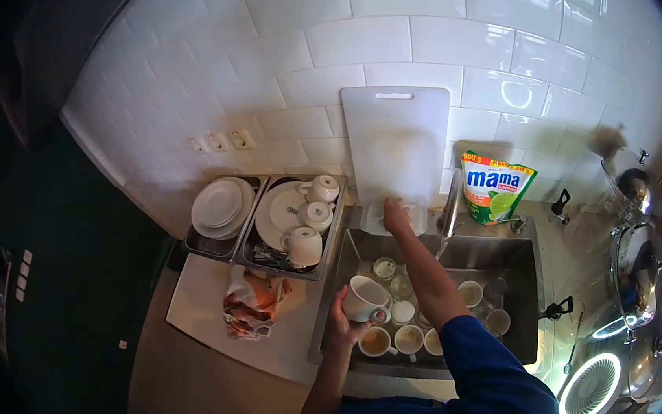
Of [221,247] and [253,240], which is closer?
[253,240]

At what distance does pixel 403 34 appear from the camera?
34.0 centimetres

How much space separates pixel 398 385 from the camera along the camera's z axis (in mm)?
406

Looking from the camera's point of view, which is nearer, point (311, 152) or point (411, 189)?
point (411, 189)

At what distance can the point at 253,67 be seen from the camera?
18.42 inches

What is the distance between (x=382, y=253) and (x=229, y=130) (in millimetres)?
658

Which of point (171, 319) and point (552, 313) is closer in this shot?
point (552, 313)

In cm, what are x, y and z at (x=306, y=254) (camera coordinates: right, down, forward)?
(-6.0, 11.4, 57.0)

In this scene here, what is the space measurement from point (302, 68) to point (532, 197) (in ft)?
2.42

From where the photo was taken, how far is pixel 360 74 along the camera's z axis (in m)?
0.44

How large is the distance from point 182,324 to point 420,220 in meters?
0.77

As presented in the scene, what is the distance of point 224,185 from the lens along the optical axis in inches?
29.67

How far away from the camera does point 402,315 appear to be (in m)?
0.56

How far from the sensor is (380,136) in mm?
538

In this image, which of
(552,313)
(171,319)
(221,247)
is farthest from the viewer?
(221,247)

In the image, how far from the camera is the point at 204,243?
76.9cm

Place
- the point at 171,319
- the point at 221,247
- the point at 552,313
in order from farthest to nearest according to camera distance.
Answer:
the point at 221,247, the point at 171,319, the point at 552,313

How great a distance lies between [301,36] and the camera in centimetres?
38.9

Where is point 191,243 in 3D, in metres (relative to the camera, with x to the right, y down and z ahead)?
(-0.491, 0.125, 0.742)

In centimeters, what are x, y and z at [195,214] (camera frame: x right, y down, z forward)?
(-45.0, 2.6, 71.6)

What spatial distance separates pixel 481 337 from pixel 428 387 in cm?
28.8

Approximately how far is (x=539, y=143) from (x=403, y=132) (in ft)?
1.19

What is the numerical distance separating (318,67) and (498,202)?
1.713 feet
